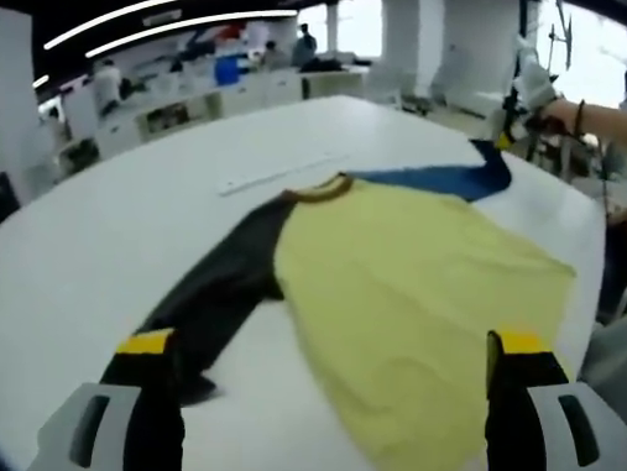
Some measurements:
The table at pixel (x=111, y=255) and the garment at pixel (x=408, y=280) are 44.0 centimeters apart.
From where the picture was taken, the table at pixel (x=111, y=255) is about 33.6 centimeters away.
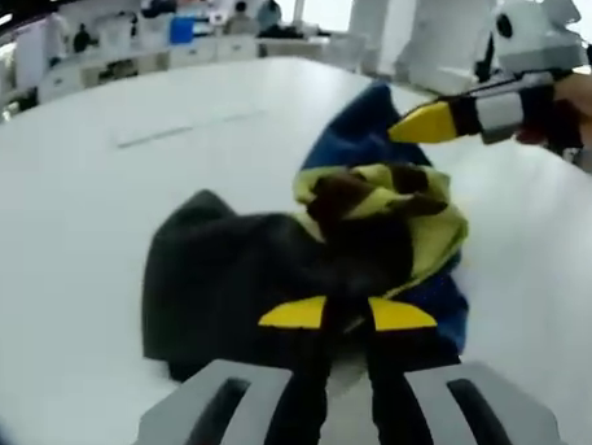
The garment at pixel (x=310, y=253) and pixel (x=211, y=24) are 555.0 centimeters apart.
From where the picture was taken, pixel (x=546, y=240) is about 20.2 centimeters away.
